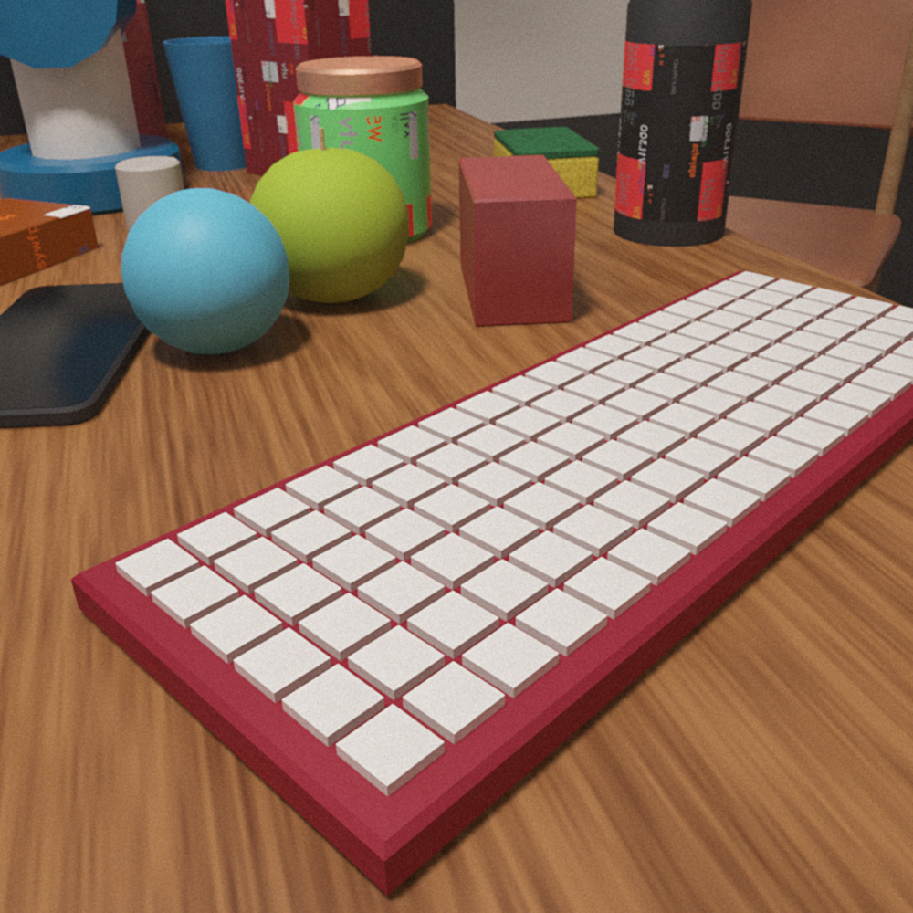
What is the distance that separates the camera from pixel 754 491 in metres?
0.280

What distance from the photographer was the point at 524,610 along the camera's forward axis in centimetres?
23.6

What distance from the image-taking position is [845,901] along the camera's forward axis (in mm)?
179

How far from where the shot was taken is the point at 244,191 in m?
0.710

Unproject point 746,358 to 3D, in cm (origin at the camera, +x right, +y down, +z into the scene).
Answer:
(11.6, -3.9, 37.0)

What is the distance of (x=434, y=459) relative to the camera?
11.80 inches

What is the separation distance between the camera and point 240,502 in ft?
0.934

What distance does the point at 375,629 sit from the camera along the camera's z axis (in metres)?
0.226

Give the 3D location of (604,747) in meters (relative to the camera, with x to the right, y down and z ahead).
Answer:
(0.034, 0.067, 0.214)

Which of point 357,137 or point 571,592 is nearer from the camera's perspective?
point 571,592

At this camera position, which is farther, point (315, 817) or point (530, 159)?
point (530, 159)

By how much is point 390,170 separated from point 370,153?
0.015 meters

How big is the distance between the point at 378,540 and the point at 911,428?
20.2cm

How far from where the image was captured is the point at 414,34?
3.375ft

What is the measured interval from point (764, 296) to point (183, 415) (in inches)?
10.44

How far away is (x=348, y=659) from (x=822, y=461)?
0.172 meters

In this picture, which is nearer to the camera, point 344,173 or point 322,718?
point 322,718
